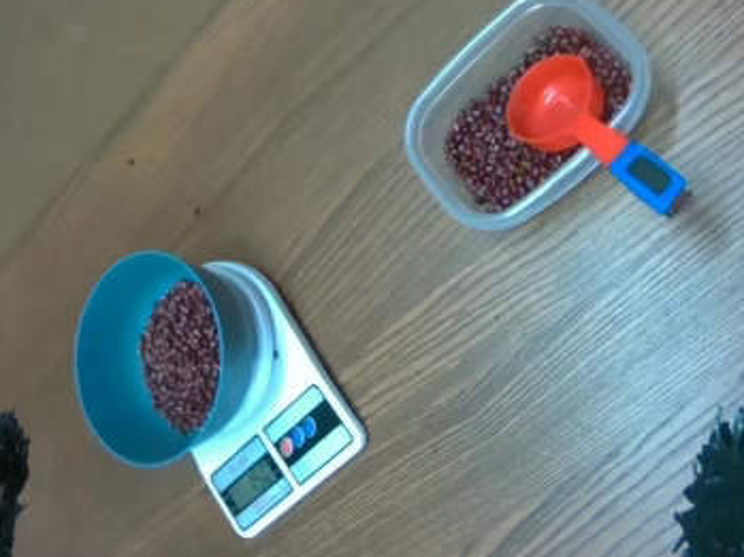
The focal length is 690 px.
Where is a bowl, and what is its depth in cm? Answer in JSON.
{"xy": [133, 430], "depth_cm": 57.9}
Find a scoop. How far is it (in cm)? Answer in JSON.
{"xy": [555, 107], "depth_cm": 46.6}
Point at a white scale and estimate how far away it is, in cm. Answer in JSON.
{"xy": [290, 438], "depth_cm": 56.7}
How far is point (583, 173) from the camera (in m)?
0.430
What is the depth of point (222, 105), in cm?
68.2
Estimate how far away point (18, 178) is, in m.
0.741
